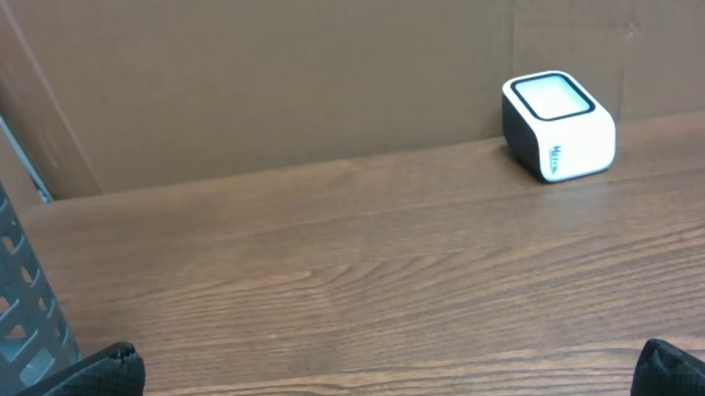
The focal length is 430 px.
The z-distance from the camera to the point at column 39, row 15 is 22.8 inches.
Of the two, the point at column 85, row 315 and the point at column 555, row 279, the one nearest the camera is the point at column 555, row 279.
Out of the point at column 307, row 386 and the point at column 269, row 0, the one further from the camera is the point at column 269, row 0.
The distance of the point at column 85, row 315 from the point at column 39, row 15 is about 16.1 inches.
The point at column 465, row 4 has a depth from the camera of 20.9 inches.
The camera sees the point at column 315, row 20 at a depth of 21.8 inches.
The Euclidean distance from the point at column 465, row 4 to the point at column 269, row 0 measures 9.5 inches.
